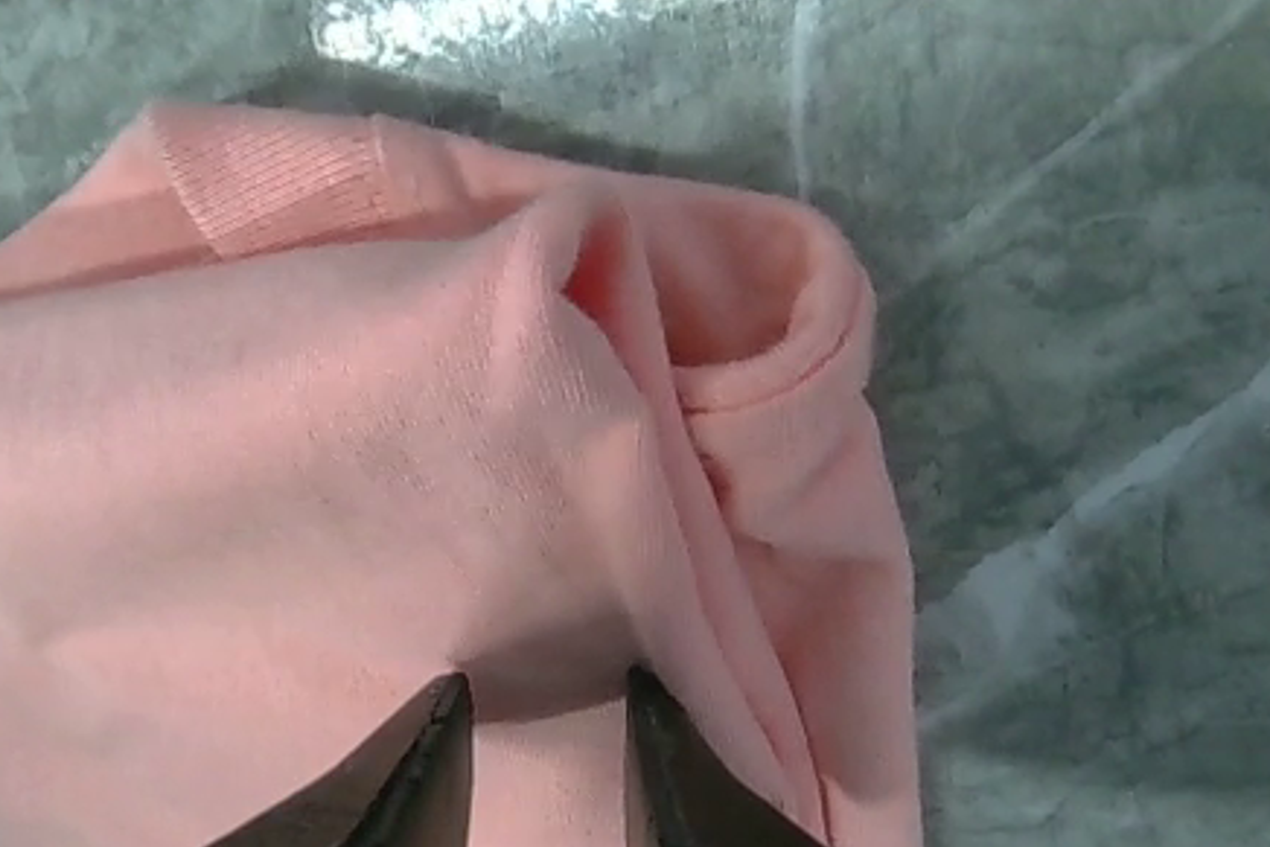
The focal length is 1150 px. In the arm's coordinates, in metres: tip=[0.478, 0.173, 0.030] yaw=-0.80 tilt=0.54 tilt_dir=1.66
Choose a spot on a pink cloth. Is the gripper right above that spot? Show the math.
Pink cloth: at (318, 414)
Going straight down, the gripper lands at: (545, 703)
Gap right in the image ~ -0.020 m
Gap up in the image ~ 0.043 m
Image right, in the arm's axes = (cos(yaw), sin(yaw)) = (cos(-0.80), sin(-0.80)) = (0.697, -0.717)
Image up, in the arm's axes = (-sin(yaw), cos(yaw)) = (0.717, 0.697)
Move = gap right * image right + gap up * image up = -0.020 * (0.697, -0.717) + 0.043 * (0.717, 0.697) = (0.017, 0.044) m
Goal = tip + move = (0.478, 0.173) + (0.017, 0.044) = (0.495, 0.217) m
Length of the move = sqrt(0.017**2 + 0.044**2) = 0.047 m
Lined up (within 0.02 m)? 0.047 >= 0.02, so no
